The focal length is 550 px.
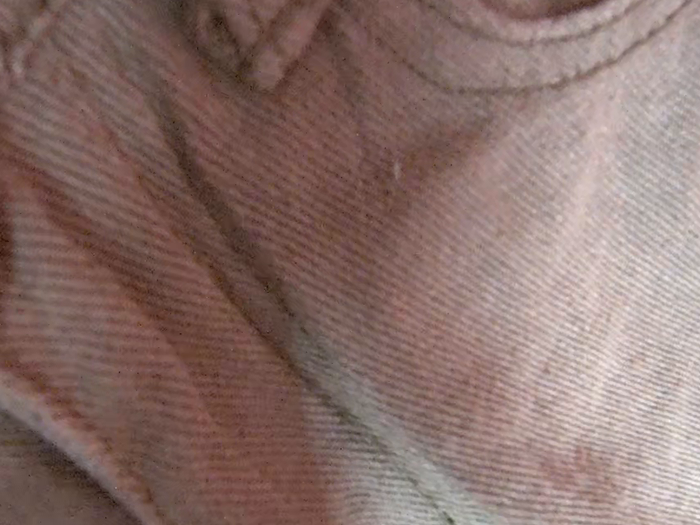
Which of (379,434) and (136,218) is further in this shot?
(379,434)

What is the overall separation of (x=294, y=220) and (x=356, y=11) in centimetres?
2.8

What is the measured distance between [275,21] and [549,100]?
49 mm

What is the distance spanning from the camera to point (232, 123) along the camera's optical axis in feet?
0.23

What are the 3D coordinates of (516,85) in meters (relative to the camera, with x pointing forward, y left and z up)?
(0.094, -0.024, 0.025)

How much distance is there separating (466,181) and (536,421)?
4.9cm

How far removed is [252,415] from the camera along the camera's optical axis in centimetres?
8.2

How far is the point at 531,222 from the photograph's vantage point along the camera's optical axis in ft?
0.33

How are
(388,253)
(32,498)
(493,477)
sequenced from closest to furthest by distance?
(32,498) → (388,253) → (493,477)

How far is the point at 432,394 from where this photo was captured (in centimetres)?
9.6

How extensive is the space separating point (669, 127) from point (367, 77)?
6.8 centimetres

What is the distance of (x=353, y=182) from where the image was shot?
81mm

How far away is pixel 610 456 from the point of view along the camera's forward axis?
0.13 metres

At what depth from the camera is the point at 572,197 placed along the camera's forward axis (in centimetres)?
10.6

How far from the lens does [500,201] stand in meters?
0.10

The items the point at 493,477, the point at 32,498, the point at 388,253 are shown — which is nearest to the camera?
the point at 32,498

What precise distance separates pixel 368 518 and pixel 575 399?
0.158ft

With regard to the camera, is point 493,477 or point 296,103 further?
point 493,477

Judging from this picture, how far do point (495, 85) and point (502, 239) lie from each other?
2.3 cm

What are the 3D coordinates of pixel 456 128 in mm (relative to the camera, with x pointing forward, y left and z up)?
(90, -15, 19)

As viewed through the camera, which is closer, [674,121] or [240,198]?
[240,198]

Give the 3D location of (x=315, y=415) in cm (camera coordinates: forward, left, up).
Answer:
(9.0, 0.6, -2.4)

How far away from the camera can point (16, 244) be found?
0.190 feet
